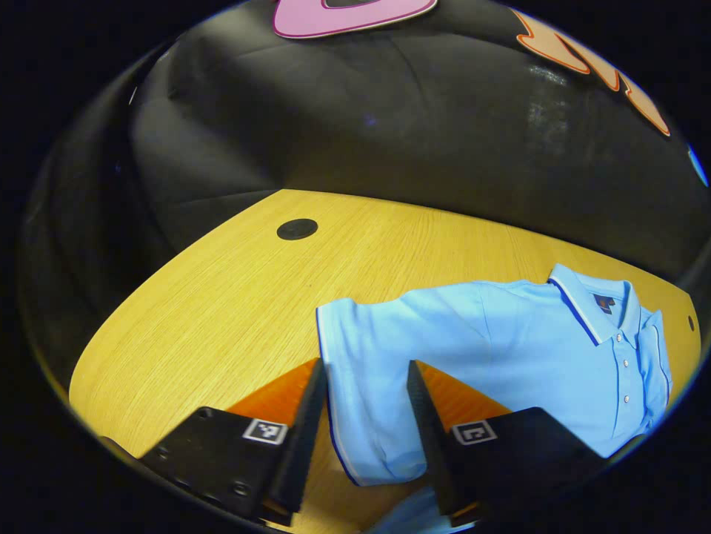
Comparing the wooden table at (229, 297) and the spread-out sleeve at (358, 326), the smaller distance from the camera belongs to the spread-out sleeve.
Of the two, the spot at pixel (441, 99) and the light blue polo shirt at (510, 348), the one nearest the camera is the light blue polo shirt at (510, 348).
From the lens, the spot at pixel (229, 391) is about 12.2 cm away.
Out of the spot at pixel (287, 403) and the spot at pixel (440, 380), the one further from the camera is the spot at pixel (440, 380).
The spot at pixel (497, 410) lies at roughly 7.1 cm from the camera.
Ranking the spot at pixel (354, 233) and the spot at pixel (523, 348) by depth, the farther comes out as the spot at pixel (354, 233).
